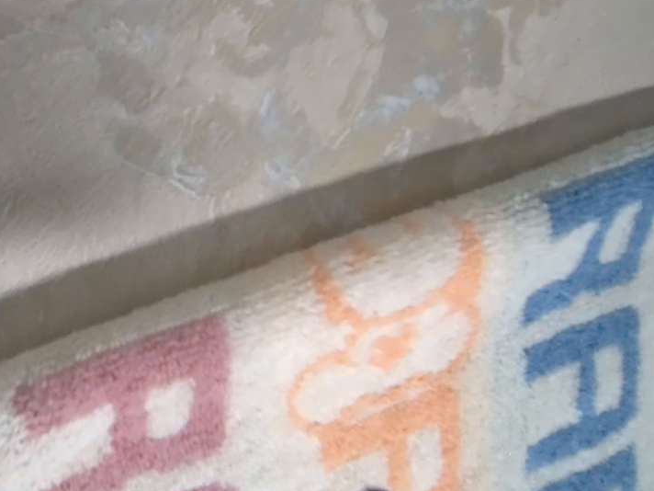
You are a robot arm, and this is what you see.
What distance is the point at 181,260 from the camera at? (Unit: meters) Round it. 0.13 m
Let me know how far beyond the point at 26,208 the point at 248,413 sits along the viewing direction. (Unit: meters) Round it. 0.04 m
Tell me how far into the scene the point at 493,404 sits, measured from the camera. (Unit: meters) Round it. 0.20 m
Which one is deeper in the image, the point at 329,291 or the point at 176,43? The point at 329,291
